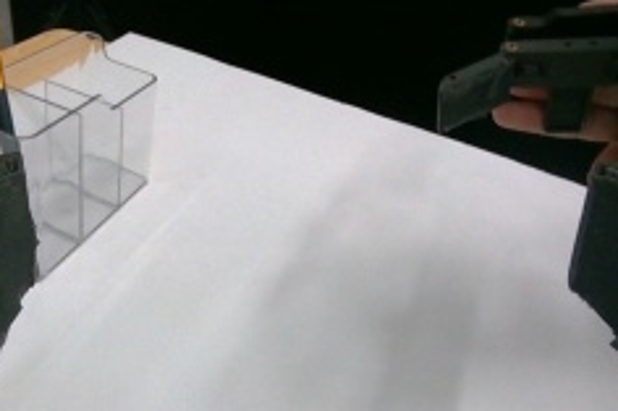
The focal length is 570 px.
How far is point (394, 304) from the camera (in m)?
0.363
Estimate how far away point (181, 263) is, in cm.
36.3
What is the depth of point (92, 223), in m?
0.368
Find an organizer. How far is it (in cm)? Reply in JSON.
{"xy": [58, 126], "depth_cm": 29.5}
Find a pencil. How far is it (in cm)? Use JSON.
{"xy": [3, 113], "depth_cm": 30.4}
